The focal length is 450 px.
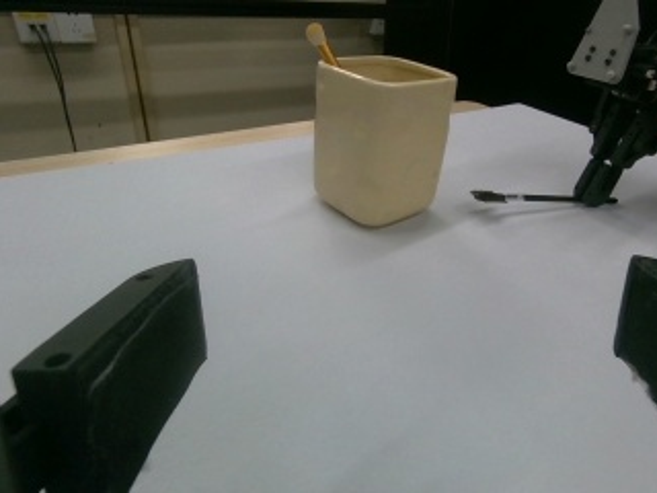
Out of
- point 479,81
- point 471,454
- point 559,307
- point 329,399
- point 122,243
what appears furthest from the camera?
point 479,81

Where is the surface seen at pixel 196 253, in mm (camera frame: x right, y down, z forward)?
(-88, 5, 308)

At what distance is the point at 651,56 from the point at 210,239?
35.9cm

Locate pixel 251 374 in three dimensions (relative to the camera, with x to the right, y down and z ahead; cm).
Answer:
(-3.7, 6.3, 22.3)

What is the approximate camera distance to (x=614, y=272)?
1.014 ft

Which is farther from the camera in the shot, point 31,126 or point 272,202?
point 31,126

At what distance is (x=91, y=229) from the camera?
1.076 feet

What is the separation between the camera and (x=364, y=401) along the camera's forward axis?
0.691ft

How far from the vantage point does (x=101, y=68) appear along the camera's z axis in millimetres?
1308

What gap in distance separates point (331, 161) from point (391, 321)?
0.137 metres

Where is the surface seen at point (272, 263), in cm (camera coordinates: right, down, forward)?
(-3.7, 1.2, 30.1)

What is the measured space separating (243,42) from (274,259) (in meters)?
1.418

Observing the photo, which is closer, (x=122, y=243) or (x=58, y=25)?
(x=122, y=243)

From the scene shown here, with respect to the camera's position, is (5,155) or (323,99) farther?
(5,155)

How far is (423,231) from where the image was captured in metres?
0.345

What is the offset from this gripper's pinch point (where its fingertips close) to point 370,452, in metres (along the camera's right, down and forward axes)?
(-0.001, 0.081, 0.077)

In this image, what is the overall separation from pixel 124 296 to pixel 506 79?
148.3 centimetres

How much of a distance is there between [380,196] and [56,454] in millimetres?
277

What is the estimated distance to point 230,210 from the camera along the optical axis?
0.360m

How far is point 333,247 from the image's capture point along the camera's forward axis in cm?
32.1

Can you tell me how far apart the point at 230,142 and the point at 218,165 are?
0.360 ft

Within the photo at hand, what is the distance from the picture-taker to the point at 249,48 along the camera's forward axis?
5.049ft

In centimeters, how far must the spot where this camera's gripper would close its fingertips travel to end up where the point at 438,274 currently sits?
19.6

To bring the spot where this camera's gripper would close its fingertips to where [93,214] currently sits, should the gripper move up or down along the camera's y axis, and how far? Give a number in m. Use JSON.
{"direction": "up", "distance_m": 0.031}

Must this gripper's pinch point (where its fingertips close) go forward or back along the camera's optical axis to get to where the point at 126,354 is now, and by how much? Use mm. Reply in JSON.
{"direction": "back", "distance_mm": 46}

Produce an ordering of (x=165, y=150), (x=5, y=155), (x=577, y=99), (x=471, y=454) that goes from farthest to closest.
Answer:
(x=5, y=155), (x=577, y=99), (x=165, y=150), (x=471, y=454)

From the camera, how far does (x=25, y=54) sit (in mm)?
1180
